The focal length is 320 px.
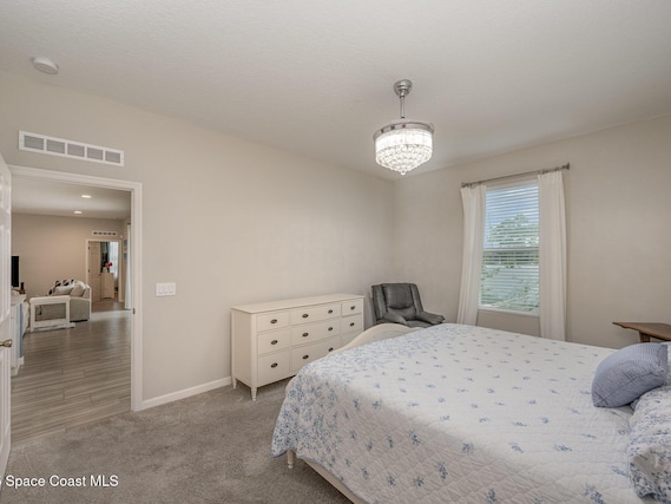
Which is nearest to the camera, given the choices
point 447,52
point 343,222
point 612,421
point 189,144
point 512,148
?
point 612,421

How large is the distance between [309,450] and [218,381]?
184cm

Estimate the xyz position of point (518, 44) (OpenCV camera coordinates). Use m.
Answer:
(1.14, -1.30, 1.98)

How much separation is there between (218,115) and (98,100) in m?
0.94

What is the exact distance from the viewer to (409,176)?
16.6 ft

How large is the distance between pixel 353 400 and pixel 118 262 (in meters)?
10.8

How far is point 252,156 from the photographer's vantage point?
3.61 metres

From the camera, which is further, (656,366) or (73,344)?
(73,344)

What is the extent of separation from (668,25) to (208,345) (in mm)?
4176

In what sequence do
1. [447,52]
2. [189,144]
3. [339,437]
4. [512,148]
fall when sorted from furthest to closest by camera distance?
[512,148] > [189,144] > [447,52] > [339,437]

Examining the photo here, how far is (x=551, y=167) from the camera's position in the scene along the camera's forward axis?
3.64 meters

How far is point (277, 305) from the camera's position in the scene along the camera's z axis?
3.47 m

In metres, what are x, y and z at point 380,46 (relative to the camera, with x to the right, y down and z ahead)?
(0.28, -1.29, 1.99)

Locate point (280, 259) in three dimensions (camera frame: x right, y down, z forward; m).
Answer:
(-0.68, 0.09, 3.87)

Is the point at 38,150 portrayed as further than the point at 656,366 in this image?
Yes

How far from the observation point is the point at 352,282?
476cm

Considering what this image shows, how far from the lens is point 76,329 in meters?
5.85

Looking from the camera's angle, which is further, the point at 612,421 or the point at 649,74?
the point at 649,74

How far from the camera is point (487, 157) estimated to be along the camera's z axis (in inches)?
163

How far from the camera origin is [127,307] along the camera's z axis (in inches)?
324

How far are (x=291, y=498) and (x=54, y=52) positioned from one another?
3123 mm

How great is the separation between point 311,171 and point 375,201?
1329mm

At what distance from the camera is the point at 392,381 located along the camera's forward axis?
68.3 inches
